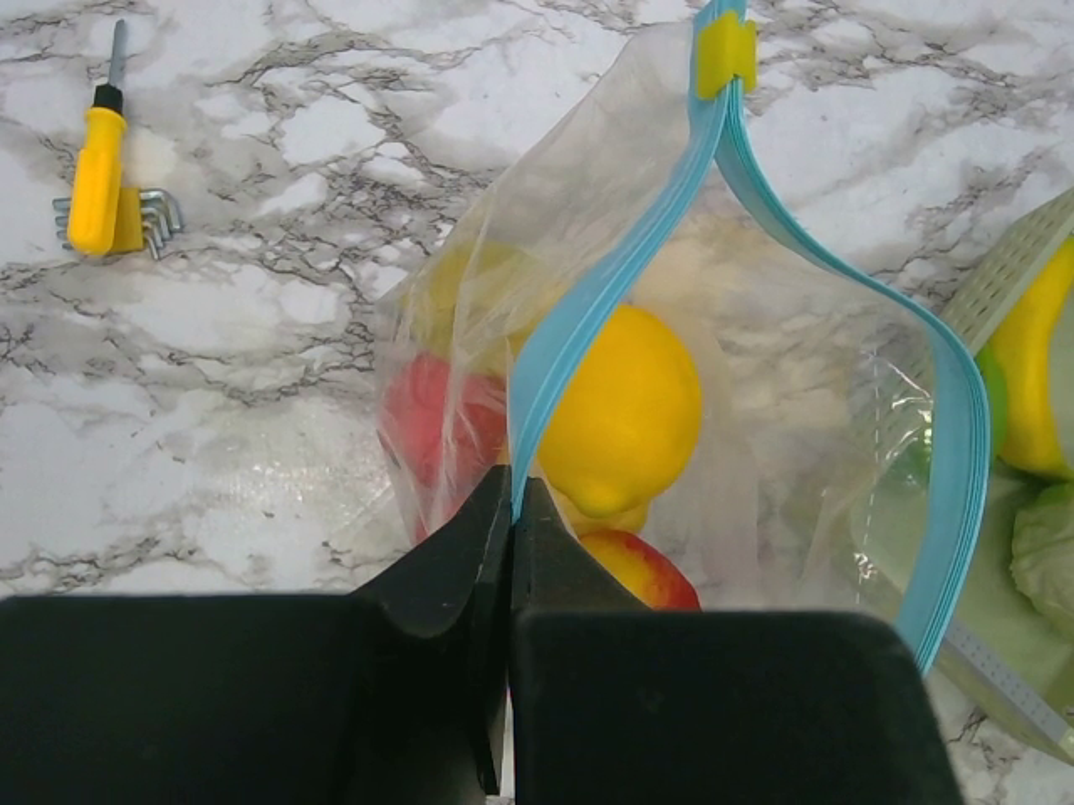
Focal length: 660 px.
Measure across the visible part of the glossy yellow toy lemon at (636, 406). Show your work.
Actual span ≈ 7.5 cm
Opposite edges: (578, 510), (676, 338)
Apparent span = √((676 - 578)² + (510 - 338)²) = 198 px
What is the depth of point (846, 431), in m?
0.390
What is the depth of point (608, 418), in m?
0.226
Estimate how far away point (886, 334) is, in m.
0.407
